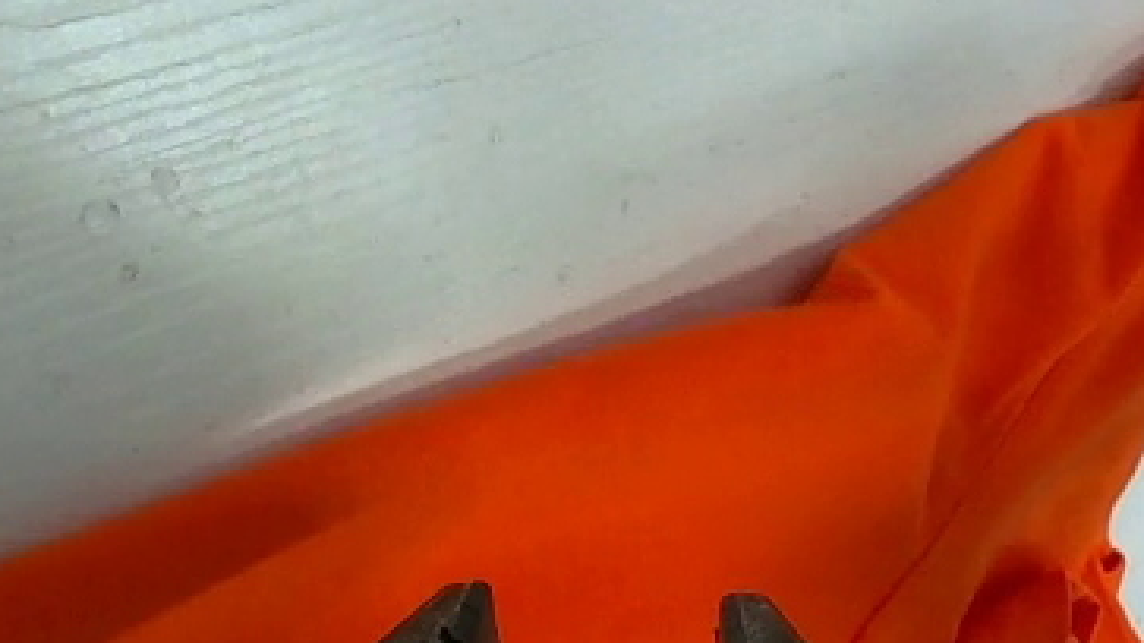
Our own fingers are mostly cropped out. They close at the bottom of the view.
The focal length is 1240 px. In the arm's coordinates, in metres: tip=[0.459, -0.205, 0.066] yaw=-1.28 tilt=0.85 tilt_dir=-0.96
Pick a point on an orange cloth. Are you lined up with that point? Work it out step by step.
Orange cloth: at (899, 452)
Spot straight below the gripper: (392, 479)
Error right in the picture ≈ 0.112 m
Error up in the picture ≈ -0.046 m, ignoring height (the point only appears above the landing spot because of the viewpoint)
Picture right, in the arm's axes = (cos(yaw), sin(yaw)) = (cos(-1.28), sin(-1.28)) = (0.287, -0.958)
Picture up, in the arm's axes = (-sin(yaw), cos(yaw)) = (0.958, 0.287)
Move = error right * picture right + error up * picture up = 0.112 * (0.287, -0.958) + (-0.046) * (0.958, 0.287) = (-0.012, -0.120) m
New position = tip + move = (0.459, -0.205) + (-0.012, -0.120) = (0.447, -0.325) m
Distance to move = sqrt((-0.012)^2 + (-0.120)^2) = 0.121 m
Lined up (within 0.02 m)? 0.121 >= 0.02, so no
